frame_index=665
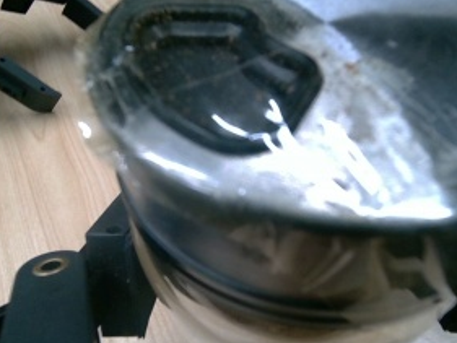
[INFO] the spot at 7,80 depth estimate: 23.8 centimetres.
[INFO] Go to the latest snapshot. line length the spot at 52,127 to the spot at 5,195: 5.8 centimetres.
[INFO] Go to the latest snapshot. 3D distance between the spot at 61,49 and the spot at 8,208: 15.8 centimetres.
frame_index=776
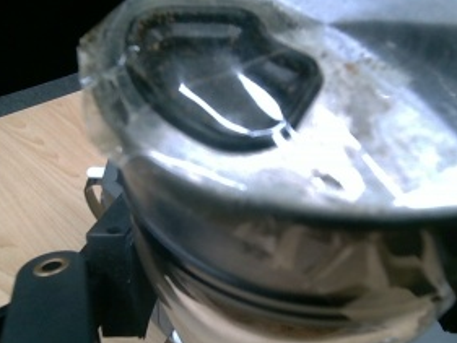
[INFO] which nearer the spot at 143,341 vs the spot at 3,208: The spot at 143,341.
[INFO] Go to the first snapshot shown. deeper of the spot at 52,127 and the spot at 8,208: The spot at 52,127.
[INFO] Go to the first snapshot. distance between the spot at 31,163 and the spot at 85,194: 4.6 centimetres.
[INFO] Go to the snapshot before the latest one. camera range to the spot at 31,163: 22.9 centimetres.
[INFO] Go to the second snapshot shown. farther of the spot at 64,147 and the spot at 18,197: The spot at 64,147.
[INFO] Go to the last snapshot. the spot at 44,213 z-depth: 34.3 centimetres.
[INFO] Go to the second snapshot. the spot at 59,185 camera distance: 36.9 centimetres.
